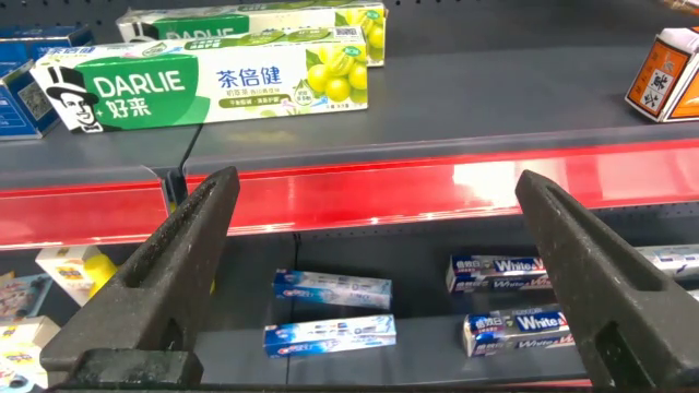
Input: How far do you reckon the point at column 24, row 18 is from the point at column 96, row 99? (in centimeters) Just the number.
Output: 30.2
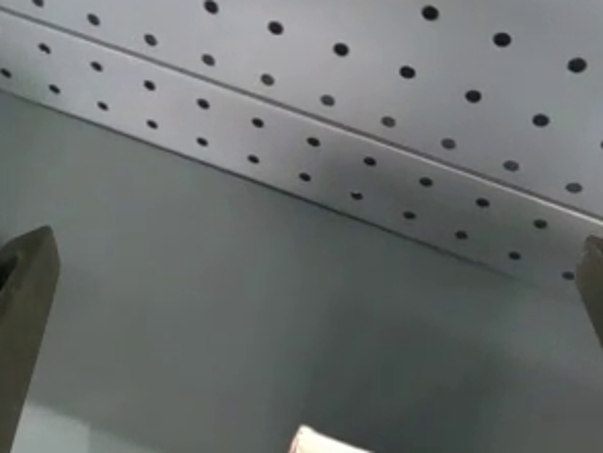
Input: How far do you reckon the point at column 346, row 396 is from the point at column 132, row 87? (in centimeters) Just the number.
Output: 17.7
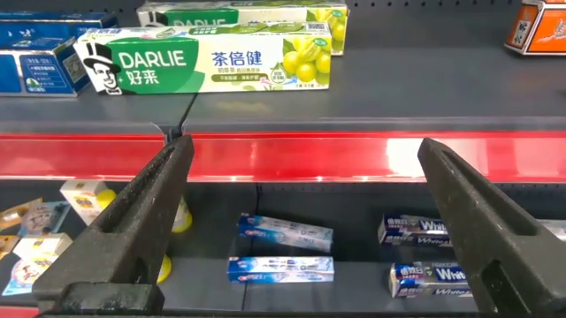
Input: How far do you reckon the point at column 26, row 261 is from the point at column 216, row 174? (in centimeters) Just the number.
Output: 47.5
